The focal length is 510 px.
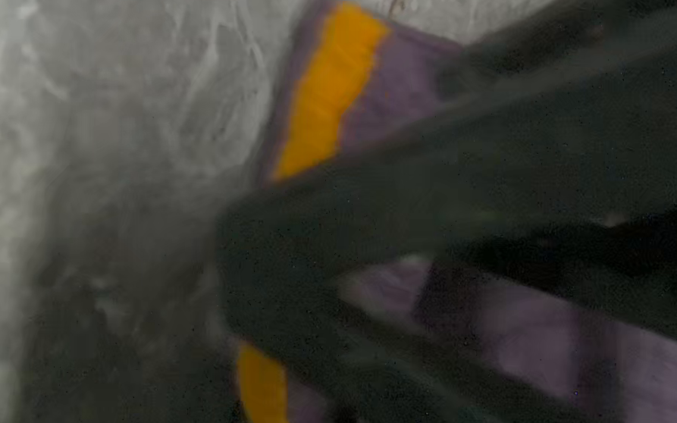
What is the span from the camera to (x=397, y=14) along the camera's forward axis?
107 millimetres

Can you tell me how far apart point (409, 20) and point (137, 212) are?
0.068m

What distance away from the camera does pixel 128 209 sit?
0.083m

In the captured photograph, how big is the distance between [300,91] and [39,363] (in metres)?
0.060

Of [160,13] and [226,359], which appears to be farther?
[226,359]

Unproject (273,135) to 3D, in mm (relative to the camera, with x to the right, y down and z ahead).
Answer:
(-13, -14, 94)

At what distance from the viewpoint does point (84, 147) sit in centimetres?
7.6

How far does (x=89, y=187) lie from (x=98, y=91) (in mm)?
14

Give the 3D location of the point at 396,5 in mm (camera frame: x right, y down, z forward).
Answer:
(12, -42, 106)

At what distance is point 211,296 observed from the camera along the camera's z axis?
96mm

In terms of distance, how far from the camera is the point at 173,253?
0.089 meters

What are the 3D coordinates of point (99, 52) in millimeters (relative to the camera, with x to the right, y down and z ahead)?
(-38, -23, 74)

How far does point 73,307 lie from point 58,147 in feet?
0.080

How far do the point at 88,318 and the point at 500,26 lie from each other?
0.360 feet

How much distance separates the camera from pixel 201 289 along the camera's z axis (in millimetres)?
94

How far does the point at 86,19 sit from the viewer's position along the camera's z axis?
0.236 ft

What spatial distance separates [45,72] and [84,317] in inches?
1.47

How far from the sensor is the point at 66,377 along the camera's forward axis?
0.274ft

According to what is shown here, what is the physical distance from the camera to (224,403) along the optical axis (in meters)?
0.103
